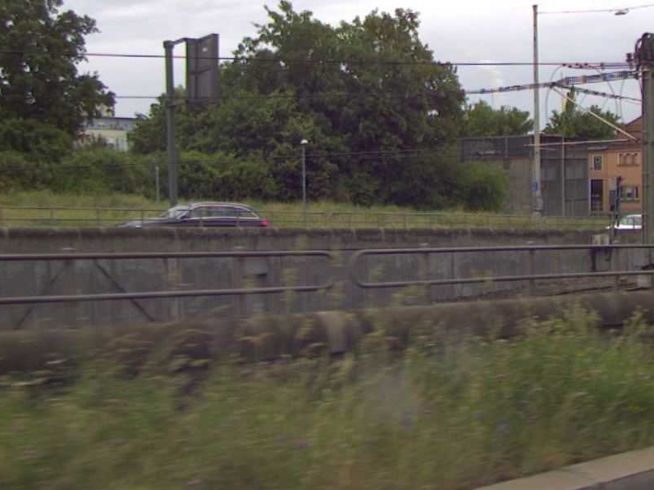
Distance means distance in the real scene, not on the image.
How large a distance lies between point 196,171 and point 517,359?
1668 inches

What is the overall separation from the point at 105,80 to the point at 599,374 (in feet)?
159

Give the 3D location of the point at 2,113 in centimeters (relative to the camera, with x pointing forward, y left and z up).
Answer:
(4412, 1787, 697)

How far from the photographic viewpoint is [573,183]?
243 feet

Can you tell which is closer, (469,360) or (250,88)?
(469,360)

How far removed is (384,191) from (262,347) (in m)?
50.4

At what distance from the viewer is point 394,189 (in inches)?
2215

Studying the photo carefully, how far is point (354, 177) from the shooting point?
2105 inches

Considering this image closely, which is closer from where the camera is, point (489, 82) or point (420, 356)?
point (420, 356)

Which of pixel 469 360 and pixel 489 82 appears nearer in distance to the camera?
pixel 469 360

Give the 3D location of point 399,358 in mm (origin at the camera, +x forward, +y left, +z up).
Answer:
(5510, -491, -736)

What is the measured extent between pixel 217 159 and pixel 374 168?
12209mm

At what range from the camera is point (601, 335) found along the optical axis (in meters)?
5.91

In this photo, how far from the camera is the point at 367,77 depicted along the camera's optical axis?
5399cm

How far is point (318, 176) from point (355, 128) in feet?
20.4

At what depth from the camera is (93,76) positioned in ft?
161

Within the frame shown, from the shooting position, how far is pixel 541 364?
5152 mm

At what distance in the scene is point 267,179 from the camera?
48973mm

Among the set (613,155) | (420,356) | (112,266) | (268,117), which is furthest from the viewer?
(613,155)

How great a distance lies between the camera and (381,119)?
5479cm

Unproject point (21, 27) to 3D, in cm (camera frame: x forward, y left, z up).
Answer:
(4420, 1689, 1162)

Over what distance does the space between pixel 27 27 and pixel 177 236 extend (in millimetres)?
29516

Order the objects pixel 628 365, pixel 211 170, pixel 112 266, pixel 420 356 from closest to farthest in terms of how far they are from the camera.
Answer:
pixel 628 365 → pixel 420 356 → pixel 112 266 → pixel 211 170
